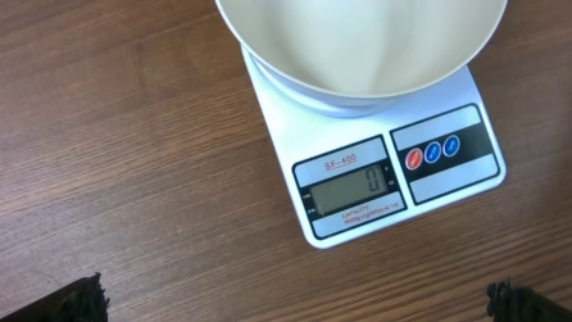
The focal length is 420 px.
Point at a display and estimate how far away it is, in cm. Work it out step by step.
Location: (357, 186)
Opposite edges: (314, 202), (384, 177)
Size in the image = √((384 - 314)² + (202 - 177)²) = 74 px
Physical size ≈ 5.2 cm
Depth = focal length · physical size / size in the image = 420 · 5.2 / 74 = 29.5 cm
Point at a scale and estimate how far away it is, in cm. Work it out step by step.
Location: (382, 166)
Opposite edges: (277, 152), (473, 83)
Size in the image = √((473 - 277)² + (152 - 83)²) = 208 px
Physical size ≈ 14.9 cm
Depth = focal length · physical size / size in the image = 420 · 14.9 / 208 = 30.1 cm
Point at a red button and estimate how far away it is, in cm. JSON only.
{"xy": [414, 157], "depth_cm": 29.3}
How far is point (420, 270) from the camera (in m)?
0.299
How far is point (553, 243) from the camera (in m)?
0.305
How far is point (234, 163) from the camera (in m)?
0.309
